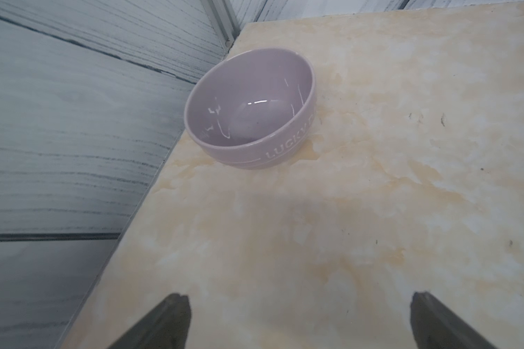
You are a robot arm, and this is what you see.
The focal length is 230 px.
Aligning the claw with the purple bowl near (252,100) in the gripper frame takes 36 millimeters left and 26 millimeters up.
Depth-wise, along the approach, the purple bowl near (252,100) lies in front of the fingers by 186 millimeters.
